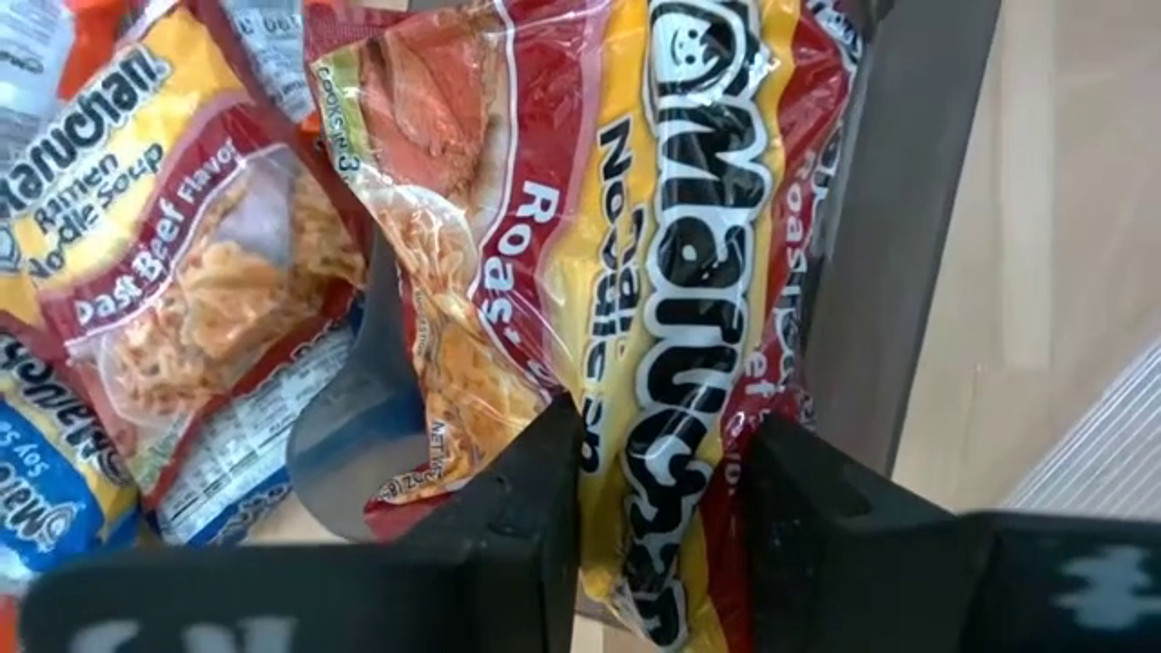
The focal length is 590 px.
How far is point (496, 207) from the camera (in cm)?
10.6
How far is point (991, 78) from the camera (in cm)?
17.9
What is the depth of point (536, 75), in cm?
9.8
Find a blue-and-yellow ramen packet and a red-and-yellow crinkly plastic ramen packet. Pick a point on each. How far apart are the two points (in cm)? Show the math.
Blue-and-yellow ramen packet: at (69, 514), depth ≈ 20.1 cm
Red-and-yellow crinkly plastic ramen packet: at (191, 271), depth ≈ 18.3 cm
Gap in the image plane ≈ 9.9 cm
Depth gap = 20.1 - 18.3 = 1.8 cm
Straight-line distance = √(gap in the image plane² + depth gap²) = √(9.9² + 1.8²) = 10.1 cm
